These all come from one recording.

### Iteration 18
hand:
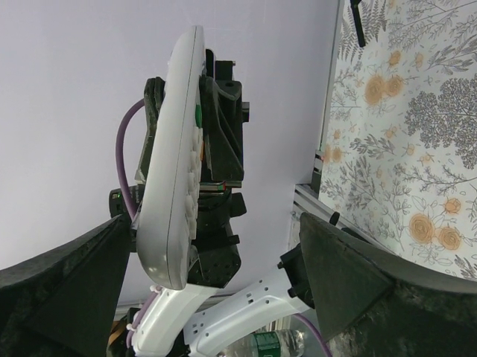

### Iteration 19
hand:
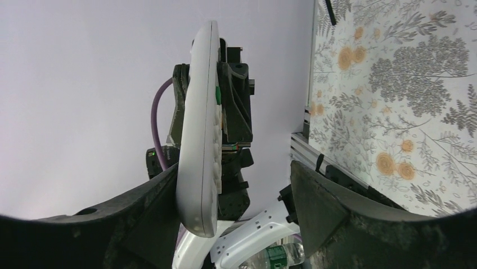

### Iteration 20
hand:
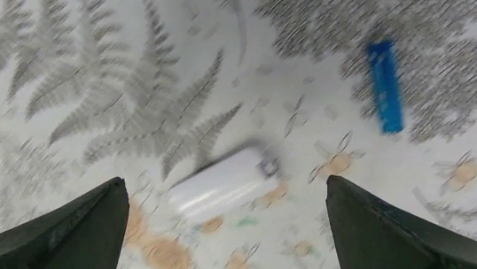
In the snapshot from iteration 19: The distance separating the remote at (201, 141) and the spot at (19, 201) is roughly 0.80 m.
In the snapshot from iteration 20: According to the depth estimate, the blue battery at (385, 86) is 0.17 m from the camera.
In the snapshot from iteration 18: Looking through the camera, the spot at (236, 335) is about 0.47 m away.
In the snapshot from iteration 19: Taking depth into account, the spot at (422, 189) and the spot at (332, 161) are 0.22 m apart.
